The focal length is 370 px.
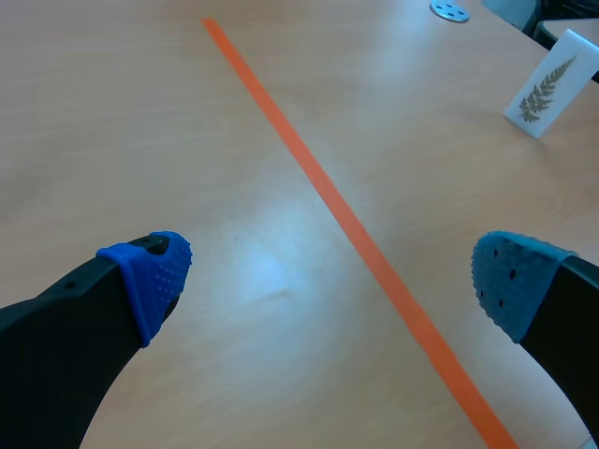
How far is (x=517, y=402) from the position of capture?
258 mm

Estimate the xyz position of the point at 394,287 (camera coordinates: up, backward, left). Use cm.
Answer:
(-4.5, -29.6, -7.4)

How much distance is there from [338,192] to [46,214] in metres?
0.24

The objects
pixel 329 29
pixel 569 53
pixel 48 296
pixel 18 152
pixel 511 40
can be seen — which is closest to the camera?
pixel 48 296

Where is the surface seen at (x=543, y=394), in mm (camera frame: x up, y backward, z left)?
(-118, -266, -175)

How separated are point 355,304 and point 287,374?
0.244 ft

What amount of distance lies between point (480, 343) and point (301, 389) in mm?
145

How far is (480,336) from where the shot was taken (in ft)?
0.93

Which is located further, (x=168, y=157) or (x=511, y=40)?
(x=511, y=40)

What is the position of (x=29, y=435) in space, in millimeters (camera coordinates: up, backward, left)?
(-34, -61, 46)

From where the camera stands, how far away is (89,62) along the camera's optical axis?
0.39 m

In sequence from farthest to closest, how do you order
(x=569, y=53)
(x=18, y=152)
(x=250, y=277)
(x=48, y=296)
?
(x=569, y=53) > (x=18, y=152) > (x=250, y=277) > (x=48, y=296)

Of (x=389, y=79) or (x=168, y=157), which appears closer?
(x=168, y=157)

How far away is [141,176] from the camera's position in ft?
1.03

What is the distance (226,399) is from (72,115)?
0.964 feet

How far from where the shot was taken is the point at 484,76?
56.0cm

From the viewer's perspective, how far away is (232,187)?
32.5cm

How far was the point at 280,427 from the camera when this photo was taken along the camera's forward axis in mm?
220

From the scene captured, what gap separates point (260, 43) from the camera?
483mm

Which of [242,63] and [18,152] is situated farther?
[242,63]

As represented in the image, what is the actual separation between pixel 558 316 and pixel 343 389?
184 mm

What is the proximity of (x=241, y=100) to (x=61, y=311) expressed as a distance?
1.217ft

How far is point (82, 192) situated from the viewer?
0.29 m
